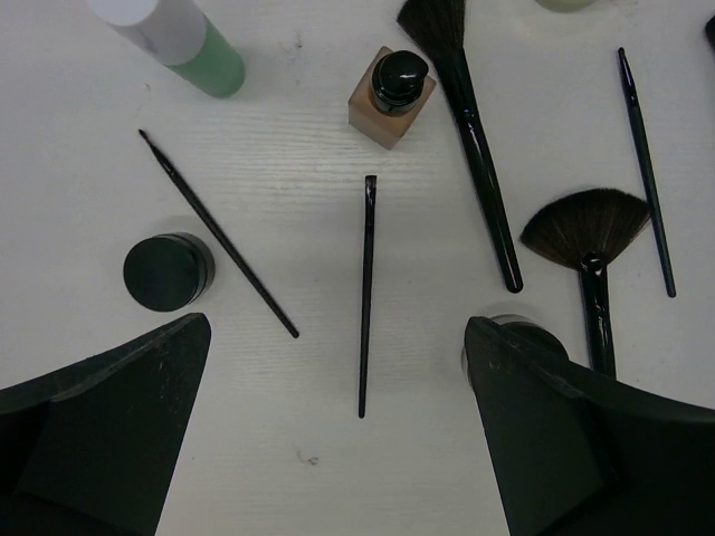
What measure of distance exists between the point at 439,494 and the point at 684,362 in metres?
0.192

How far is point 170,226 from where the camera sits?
0.278 m

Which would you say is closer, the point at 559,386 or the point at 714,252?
the point at 559,386

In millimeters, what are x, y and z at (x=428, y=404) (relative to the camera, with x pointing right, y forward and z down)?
(52, 300, 89)

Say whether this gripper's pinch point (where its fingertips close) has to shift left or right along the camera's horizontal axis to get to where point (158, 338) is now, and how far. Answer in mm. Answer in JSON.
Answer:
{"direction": "left", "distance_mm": 47}

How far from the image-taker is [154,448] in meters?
0.112

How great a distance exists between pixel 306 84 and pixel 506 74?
121 millimetres

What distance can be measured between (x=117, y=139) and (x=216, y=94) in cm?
7.0

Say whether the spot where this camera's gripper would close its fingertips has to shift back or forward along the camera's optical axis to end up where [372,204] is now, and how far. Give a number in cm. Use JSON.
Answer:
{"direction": "forward", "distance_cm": 12.4}

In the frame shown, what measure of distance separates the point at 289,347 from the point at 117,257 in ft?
0.414

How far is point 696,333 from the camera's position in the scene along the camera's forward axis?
0.959 ft

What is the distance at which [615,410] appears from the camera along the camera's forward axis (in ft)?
0.228

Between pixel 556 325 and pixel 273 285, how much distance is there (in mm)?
190

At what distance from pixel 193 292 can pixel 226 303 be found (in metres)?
0.035

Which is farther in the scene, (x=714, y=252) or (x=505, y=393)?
(x=714, y=252)

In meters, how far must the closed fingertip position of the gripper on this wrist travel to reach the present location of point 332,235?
0.137

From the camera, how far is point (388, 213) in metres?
0.277

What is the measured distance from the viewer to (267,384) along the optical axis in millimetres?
297

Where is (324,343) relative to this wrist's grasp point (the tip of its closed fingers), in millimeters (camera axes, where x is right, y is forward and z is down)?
(-13, 143, 29)

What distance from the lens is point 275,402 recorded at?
0.982 feet

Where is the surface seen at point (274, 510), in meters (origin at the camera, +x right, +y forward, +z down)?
(-0.057, 0.314, 0.171)

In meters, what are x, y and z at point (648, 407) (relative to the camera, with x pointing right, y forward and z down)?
(0.049, 0.072, 0.022)

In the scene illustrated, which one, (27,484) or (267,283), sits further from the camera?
(267,283)

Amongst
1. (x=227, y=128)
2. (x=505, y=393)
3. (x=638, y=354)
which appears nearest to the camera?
(x=505, y=393)

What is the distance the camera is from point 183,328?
130 mm

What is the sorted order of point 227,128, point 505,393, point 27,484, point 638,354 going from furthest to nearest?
point 638,354 > point 227,128 > point 505,393 > point 27,484

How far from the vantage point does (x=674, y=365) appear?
296 mm
